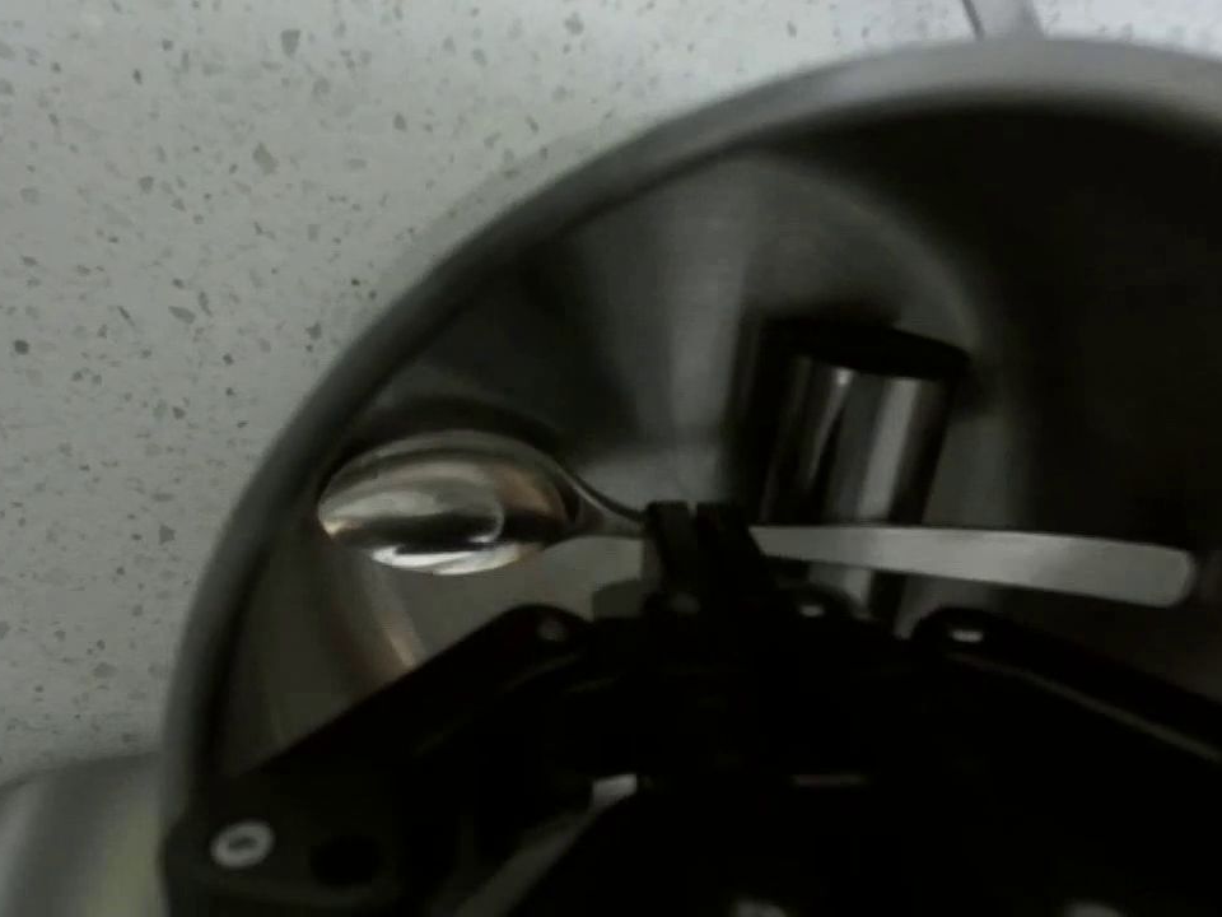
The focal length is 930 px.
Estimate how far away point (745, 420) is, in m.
0.199
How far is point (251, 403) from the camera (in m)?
0.193
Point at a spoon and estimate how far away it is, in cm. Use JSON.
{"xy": [455, 501], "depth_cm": 18.7}
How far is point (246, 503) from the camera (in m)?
0.194
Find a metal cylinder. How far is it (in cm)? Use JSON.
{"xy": [862, 377], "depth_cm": 17.4}
